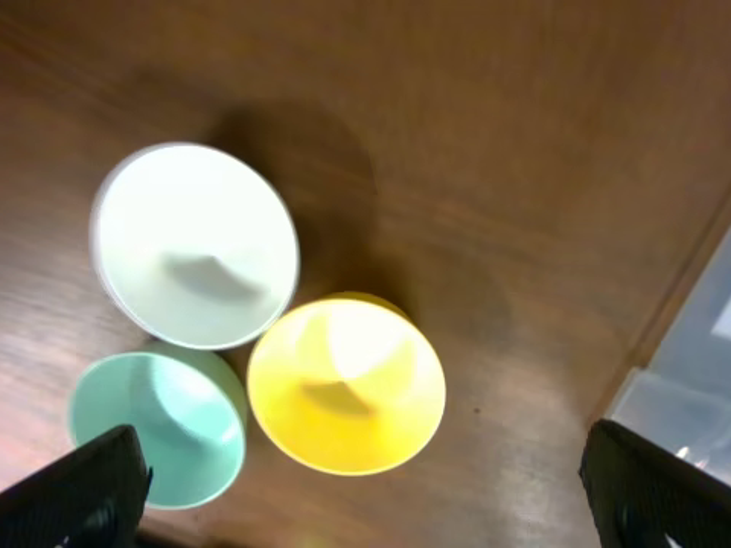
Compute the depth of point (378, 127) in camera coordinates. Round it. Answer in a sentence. The depth of point (378, 127) is 30 centimeters.
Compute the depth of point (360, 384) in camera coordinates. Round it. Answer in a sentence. The depth of point (360, 384) is 35 centimeters.
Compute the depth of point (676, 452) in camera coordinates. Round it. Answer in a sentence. The depth of point (676, 452) is 34 centimeters.
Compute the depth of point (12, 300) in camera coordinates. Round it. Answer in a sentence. The depth of point (12, 300) is 36 centimeters.
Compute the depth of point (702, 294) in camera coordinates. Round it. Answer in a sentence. The depth of point (702, 294) is 31 centimeters.
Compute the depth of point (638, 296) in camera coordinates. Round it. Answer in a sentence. The depth of point (638, 296) is 31 centimeters.
